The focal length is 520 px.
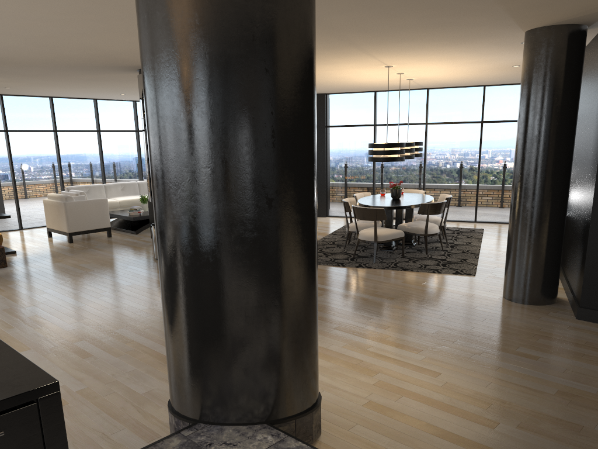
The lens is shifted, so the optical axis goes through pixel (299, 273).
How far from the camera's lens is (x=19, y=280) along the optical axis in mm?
6831

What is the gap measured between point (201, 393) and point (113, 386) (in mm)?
1301

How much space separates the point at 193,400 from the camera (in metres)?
2.86

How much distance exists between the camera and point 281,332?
109 inches

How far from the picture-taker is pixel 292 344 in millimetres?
2810

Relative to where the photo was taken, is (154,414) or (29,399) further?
(154,414)

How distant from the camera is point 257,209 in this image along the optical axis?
256 centimetres

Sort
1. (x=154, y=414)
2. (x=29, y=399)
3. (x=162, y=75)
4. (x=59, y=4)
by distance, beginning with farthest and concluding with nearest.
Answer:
(x=59, y=4) > (x=154, y=414) > (x=162, y=75) > (x=29, y=399)

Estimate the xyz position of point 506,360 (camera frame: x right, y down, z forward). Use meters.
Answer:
(1.66, 0.69, 4.13)

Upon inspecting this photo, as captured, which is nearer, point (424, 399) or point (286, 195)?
point (286, 195)

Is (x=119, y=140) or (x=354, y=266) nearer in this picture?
(x=354, y=266)

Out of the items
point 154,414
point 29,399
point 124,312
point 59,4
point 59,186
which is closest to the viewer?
point 29,399

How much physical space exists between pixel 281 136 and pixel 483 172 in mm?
9084

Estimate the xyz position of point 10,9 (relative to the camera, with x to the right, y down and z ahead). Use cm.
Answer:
(-219, -201, 391)

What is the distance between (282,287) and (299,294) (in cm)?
11

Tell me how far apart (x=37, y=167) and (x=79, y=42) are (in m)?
6.75

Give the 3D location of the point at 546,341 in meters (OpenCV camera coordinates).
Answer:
(2.16, 0.59, 4.51)

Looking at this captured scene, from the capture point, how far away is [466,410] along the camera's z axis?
11.1 ft

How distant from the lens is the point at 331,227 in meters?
10.6

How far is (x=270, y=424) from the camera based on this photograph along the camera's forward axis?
2832 mm

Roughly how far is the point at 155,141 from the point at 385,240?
17.1ft

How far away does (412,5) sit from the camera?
4020 millimetres

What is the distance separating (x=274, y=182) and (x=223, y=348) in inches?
35.8
